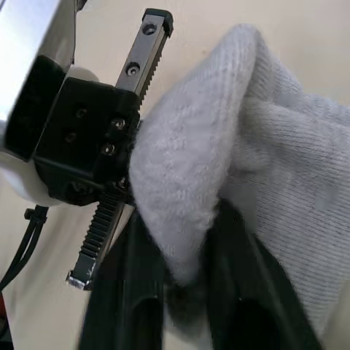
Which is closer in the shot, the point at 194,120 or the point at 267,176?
the point at 194,120

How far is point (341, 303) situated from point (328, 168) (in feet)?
0.14

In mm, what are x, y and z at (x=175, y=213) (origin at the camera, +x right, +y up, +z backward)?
(0, -8, -61)

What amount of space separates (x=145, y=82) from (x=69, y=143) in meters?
0.04

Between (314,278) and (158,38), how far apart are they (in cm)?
11.2

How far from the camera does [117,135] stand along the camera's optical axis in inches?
3.88

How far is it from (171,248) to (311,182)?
5.2 centimetres

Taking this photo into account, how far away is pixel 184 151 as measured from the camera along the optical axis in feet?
0.21

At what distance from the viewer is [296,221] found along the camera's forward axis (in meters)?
0.09

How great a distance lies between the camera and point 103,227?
0.378 feet

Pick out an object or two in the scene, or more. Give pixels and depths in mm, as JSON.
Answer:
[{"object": "socks", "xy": [280, 183], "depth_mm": 91}]

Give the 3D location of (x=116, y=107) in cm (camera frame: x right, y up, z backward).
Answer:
(-2.0, 2.3, -9.5)

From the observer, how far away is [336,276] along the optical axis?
0.284ft

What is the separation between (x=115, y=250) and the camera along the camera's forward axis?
2.46 inches

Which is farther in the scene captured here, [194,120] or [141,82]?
[141,82]

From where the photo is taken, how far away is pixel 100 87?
98 millimetres

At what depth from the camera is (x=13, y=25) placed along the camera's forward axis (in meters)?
0.07
